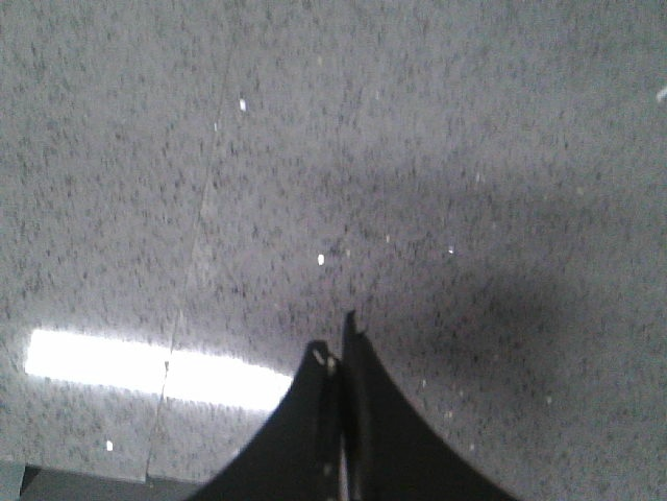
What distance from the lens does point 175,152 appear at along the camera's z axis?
310mm

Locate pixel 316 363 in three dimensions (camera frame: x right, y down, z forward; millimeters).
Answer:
(-3, 24, 99)

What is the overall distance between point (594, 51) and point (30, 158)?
1.159 feet

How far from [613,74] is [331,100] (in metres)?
0.18

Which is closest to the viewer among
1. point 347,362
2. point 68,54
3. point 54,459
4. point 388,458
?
point 388,458

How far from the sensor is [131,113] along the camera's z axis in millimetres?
312

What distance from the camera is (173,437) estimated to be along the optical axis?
0.29 m

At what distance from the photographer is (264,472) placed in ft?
0.22

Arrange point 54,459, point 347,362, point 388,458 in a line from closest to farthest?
1. point 388,458
2. point 347,362
3. point 54,459

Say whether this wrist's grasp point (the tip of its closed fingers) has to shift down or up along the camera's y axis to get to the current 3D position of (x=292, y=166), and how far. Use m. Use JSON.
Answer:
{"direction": "up", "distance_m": 0.076}

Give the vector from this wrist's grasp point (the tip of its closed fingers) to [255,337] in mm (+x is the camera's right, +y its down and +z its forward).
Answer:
(-46, 26, 182)

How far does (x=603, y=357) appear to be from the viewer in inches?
11.93

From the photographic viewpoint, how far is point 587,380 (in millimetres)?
301

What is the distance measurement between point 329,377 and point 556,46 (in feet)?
1.02

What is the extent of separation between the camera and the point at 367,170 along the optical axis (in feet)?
1.03

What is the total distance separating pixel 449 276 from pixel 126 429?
20.4 centimetres

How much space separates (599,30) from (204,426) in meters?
0.34

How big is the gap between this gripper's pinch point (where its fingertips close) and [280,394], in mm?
189

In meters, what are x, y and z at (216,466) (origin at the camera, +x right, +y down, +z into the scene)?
(-0.063, 0.127, 0.288)

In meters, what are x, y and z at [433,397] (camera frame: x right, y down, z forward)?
(0.059, 0.091, 0.297)

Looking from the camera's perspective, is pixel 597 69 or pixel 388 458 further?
pixel 597 69

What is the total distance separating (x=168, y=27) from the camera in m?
0.32

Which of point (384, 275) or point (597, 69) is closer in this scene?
point (384, 275)

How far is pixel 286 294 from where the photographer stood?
0.991 feet

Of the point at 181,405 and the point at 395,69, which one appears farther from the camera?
the point at 395,69

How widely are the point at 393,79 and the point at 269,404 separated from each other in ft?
0.69

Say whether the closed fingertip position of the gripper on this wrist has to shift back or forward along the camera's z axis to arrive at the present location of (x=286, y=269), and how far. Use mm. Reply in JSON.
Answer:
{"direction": "forward", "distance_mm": 187}
